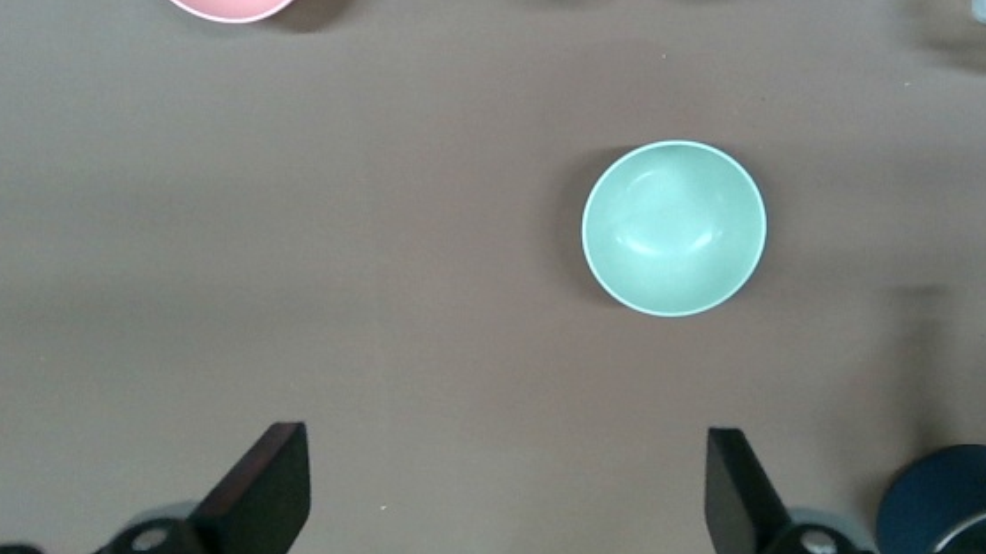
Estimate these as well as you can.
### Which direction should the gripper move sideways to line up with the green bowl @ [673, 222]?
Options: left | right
right

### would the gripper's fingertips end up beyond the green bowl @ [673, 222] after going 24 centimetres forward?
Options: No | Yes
No

